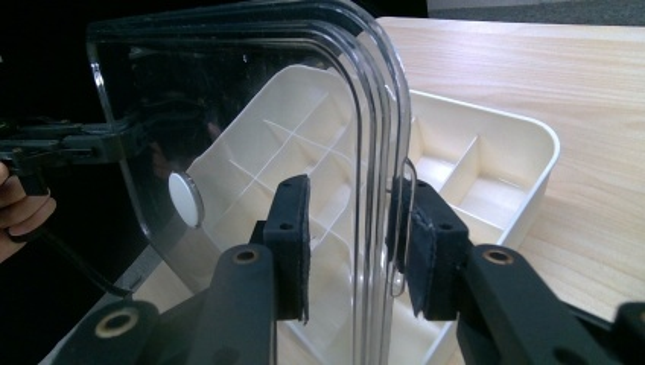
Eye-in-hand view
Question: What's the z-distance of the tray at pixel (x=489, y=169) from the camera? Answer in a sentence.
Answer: Looking through the camera, the tray at pixel (x=489, y=169) is about 27.5 centimetres away.

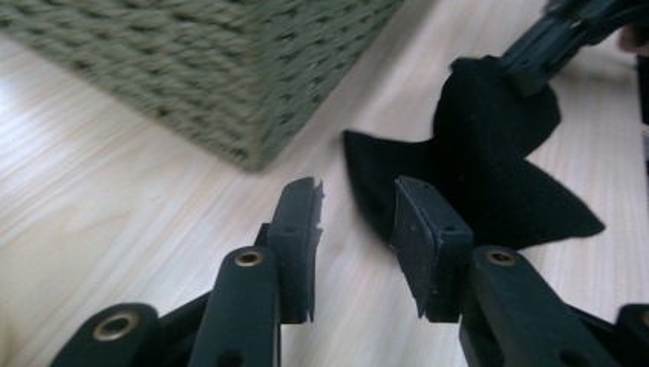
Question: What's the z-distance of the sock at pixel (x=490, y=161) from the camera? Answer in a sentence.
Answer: Looking through the camera, the sock at pixel (x=490, y=161) is about 12.7 centimetres away.

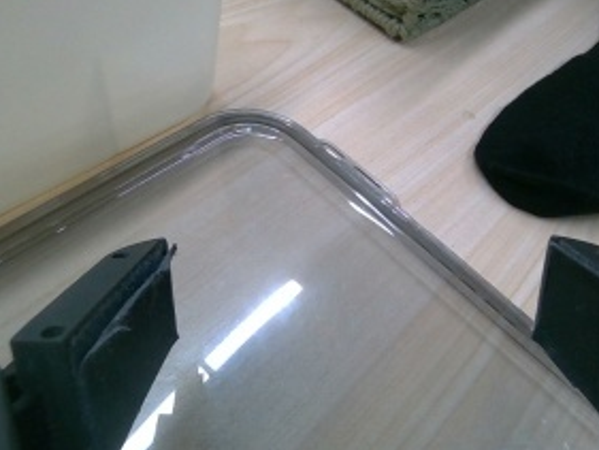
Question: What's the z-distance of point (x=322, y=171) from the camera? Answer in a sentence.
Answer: Looking through the camera, point (x=322, y=171) is about 18.4 centimetres away.

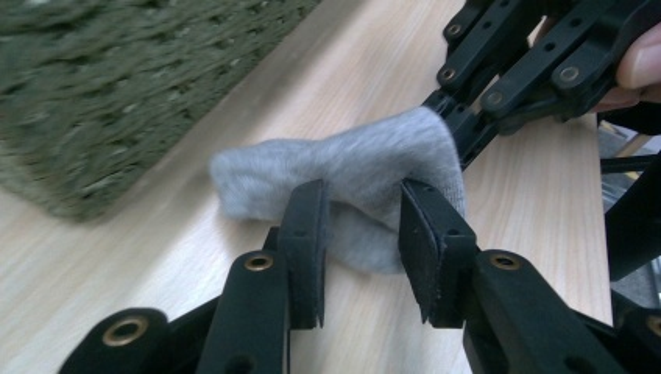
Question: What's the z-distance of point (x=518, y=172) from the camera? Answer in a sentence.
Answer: Looking through the camera, point (x=518, y=172) is about 18.0 centimetres away.

